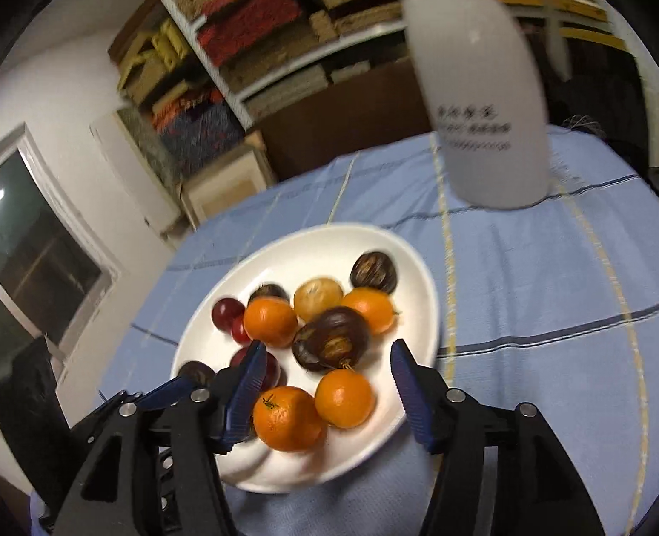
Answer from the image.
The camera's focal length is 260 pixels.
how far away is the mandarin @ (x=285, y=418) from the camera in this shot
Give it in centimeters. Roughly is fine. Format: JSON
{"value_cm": 13}

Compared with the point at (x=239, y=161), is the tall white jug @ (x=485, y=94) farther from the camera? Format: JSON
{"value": false}

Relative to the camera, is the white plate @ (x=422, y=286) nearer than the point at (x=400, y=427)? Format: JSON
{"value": false}

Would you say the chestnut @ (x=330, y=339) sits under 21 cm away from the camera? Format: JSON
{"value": true}

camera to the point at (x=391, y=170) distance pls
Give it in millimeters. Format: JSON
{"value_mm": 390}

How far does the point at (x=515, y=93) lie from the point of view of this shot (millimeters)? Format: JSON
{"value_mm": 147}

